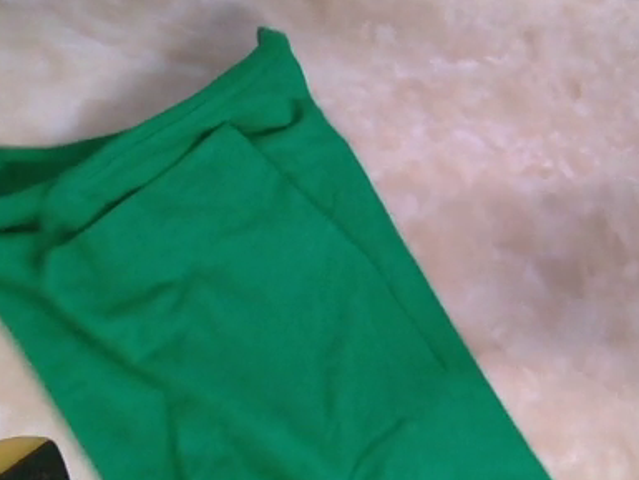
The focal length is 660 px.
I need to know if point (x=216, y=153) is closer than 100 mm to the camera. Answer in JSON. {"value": false}
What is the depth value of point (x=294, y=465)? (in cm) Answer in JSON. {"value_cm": 30.1}
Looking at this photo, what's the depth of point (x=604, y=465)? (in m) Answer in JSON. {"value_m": 0.360}
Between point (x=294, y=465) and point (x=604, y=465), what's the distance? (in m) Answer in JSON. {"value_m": 0.187}
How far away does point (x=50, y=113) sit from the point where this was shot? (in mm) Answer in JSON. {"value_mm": 323}
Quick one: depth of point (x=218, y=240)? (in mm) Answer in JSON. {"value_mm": 325}
